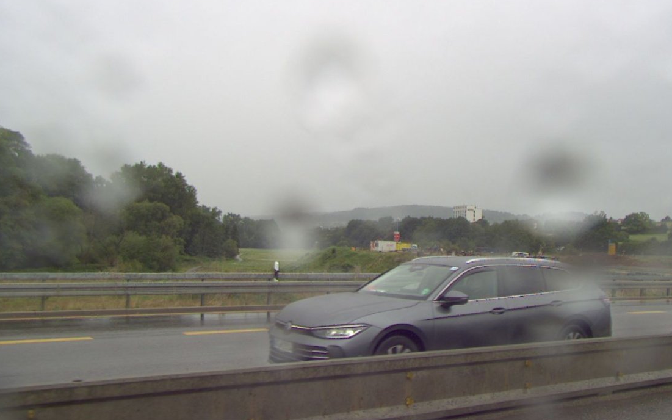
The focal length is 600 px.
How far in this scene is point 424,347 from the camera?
6506mm

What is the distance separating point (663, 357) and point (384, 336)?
11.8 ft

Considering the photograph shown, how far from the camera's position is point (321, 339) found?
7009mm

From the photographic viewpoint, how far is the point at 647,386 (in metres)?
7.06

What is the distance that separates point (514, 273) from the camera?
7943 mm

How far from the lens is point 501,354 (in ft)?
19.2

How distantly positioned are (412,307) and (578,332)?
99.0 inches

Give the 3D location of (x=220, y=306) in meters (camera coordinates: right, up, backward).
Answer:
(-3.05, -2.47, -15.78)

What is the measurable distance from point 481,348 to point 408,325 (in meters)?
0.99

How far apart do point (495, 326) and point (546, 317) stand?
56cm

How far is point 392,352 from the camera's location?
524cm

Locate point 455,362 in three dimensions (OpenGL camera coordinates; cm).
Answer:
(113, -138, -558)

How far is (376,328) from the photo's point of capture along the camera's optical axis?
656 centimetres

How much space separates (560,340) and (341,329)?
2.39 metres

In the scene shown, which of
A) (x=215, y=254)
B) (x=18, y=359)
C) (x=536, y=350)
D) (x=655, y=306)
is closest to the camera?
(x=536, y=350)

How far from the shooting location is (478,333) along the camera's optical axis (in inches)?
267

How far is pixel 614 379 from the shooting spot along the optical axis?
6691 mm

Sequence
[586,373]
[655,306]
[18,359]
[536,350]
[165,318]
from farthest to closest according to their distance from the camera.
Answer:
[165,318] > [18,359] > [655,306] > [586,373] > [536,350]

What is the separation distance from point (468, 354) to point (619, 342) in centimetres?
230

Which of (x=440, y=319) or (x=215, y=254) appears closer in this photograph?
(x=440, y=319)

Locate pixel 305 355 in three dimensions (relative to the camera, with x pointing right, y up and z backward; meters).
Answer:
(-0.35, -1.61, -6.81)

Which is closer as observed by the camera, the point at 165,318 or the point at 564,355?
the point at 564,355

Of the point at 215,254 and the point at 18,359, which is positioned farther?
the point at 215,254
